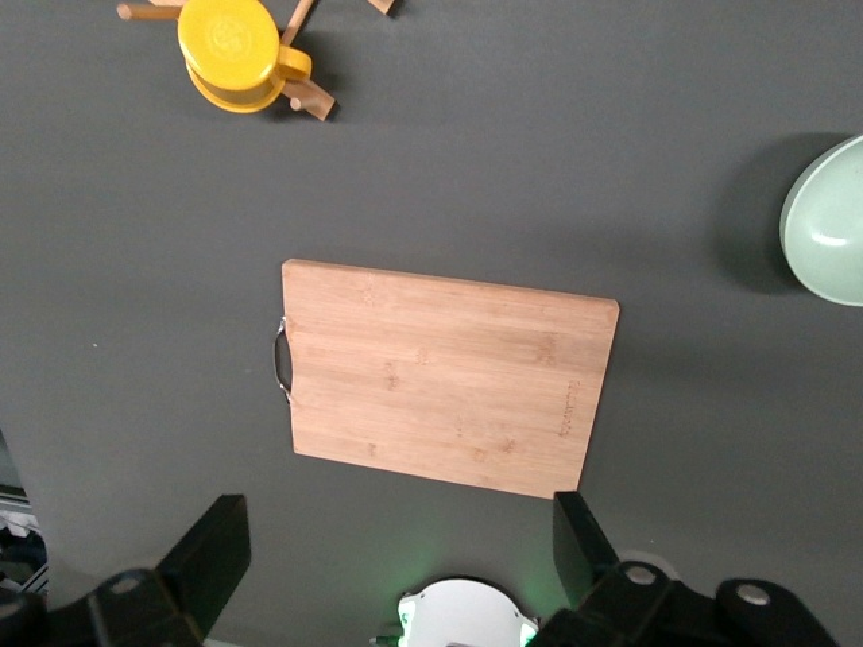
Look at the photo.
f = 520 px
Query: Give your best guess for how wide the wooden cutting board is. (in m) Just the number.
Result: 0.324
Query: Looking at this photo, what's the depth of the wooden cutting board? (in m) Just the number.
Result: 0.541
